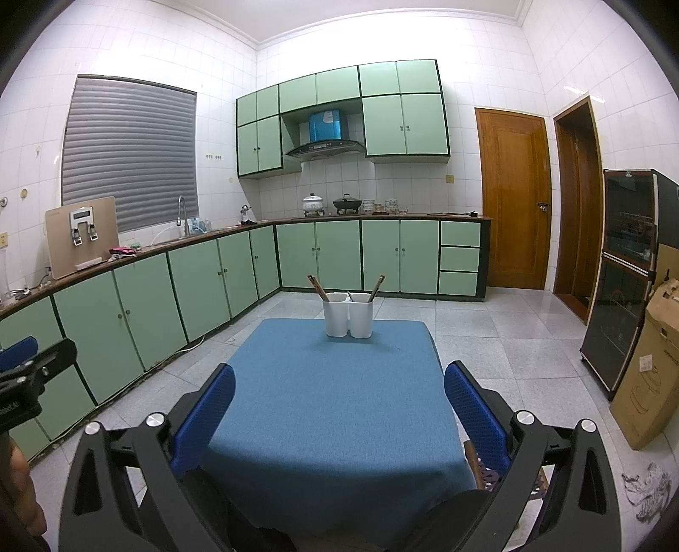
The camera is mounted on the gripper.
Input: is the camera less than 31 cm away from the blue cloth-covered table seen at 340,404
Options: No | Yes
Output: No
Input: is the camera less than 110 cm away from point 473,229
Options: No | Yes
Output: No
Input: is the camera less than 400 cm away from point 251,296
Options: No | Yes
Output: Yes
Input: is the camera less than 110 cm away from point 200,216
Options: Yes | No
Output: No
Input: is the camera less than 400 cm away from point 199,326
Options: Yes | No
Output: Yes
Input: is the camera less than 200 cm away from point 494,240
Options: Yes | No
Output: No
